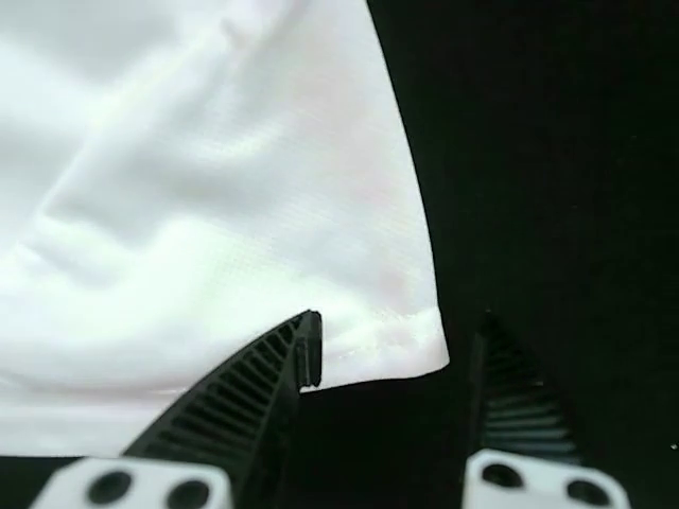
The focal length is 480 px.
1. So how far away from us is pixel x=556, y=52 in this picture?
I'd say 12.1 centimetres.
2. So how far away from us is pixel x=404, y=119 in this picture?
I'd say 12.5 centimetres.
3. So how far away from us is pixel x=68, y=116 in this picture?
I'd say 11.8 centimetres.
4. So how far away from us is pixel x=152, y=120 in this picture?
I'd say 11.8 centimetres.
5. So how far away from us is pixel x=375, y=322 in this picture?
I'd say 13.7 centimetres.
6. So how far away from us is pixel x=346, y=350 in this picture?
I'd say 13.7 centimetres.
